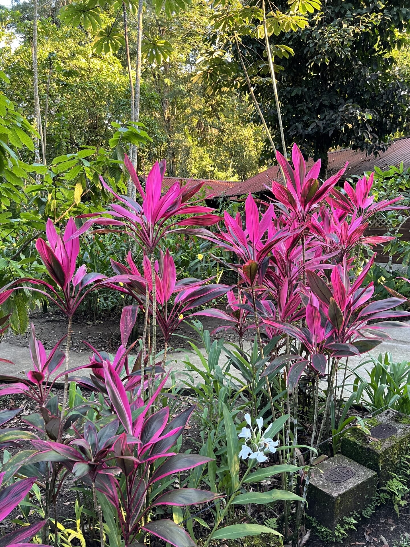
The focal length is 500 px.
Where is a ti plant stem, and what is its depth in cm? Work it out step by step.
Location: (154, 323)
Edges: (153, 251), (153, 392)
Size in pixels = 392 - 251 = 141 px
Real size ≈ 52.2 cm
Distance from the camera = focal length × real size / size in pixels = 500 × 52.2 / 141 = 185.1 cm
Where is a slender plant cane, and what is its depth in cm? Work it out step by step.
Location: (270, 394)
Edges: (252, 285), (285, 530)
Size in pixels = √((285 - 252)² + (530 - 285)²) = 247 px
Real size ≈ 99.3 cm
Distance from the camera = focal length × real size / size in pixels = 500 × 99.3 / 247 = 201.0 cm
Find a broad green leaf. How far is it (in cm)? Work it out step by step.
Location: (231, 447)
Edges: (223, 403), (237, 488)
Size in pixels = √((237 - 223)² + (488 - 403)²) = 86 px
Real size ≈ 31.3 cm
Distance from the camera = focal length × real size / size in pixels = 500 × 31.3 / 86 = 182.0 cm
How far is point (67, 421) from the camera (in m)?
1.70
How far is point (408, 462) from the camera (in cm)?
248.6
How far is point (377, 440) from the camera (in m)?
2.38
